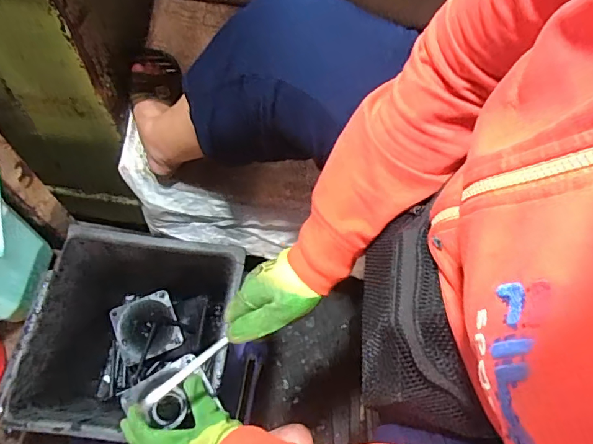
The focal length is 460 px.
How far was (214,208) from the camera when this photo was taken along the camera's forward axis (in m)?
0.862

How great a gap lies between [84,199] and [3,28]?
46.2 centimetres

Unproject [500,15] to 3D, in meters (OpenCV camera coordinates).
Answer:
(0.125, -0.127, 0.280)

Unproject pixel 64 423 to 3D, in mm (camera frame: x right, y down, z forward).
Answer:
(-256, 222, 504)

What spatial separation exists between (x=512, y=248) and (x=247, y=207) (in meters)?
0.662

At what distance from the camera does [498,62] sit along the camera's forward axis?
298mm

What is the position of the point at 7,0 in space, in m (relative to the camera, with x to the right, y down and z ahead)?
(-0.370, -0.284, 0.584)

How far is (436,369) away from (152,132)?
0.594 meters

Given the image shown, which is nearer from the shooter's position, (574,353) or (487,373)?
(574,353)

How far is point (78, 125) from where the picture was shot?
31.87 inches

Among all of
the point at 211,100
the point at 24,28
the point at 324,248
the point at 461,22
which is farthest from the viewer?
the point at 24,28

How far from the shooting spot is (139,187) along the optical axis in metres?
0.851

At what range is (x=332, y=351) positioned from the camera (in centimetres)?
103.3

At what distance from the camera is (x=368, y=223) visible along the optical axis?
401 millimetres

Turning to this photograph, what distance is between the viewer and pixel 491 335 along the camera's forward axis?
0.677 ft

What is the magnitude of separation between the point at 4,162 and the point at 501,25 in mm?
552

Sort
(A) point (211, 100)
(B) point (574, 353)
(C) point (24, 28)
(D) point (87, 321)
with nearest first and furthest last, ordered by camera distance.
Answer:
1. (B) point (574, 353)
2. (A) point (211, 100)
3. (C) point (24, 28)
4. (D) point (87, 321)

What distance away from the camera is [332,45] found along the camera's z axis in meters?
0.460

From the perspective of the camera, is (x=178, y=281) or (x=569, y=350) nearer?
(x=569, y=350)

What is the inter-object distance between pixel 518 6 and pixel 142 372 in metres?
0.670

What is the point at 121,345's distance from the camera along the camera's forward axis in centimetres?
68.3

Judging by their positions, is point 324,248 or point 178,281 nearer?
point 324,248

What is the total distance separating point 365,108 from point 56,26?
466 millimetres
